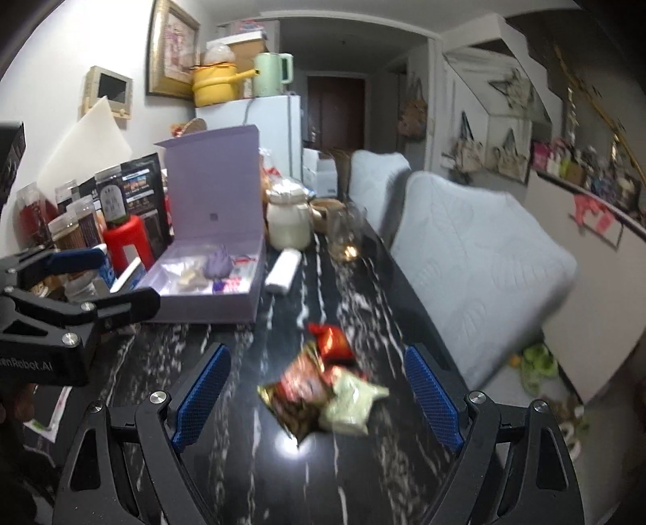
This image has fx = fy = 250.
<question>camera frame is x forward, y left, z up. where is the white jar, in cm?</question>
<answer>[50.0, 6.1, 13.5]</answer>
